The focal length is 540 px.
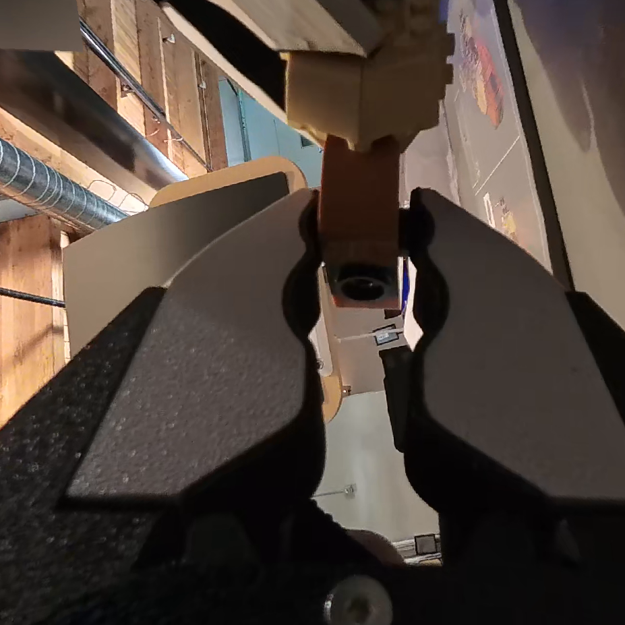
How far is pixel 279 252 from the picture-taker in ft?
0.338

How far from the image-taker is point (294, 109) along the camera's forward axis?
11.0 centimetres

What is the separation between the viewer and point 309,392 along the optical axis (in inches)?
3.03

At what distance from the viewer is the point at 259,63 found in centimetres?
16.1

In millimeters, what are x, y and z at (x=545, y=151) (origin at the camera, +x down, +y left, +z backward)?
(-59, -84, -180)

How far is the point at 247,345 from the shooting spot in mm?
85

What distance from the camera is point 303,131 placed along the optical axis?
11.3cm

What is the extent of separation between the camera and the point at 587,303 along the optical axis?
8.7 centimetres

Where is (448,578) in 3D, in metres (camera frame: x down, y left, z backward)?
(0.024, -0.013, -0.054)

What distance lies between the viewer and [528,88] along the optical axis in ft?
0.596

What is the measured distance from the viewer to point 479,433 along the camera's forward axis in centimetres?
7.0
